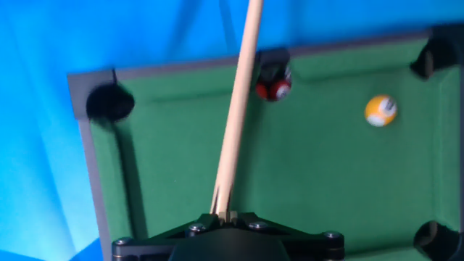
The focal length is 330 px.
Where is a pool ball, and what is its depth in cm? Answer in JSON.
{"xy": [380, 112], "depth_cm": 28.7}
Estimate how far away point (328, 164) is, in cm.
31.6
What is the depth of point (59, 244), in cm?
36.6
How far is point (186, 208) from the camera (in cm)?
31.4
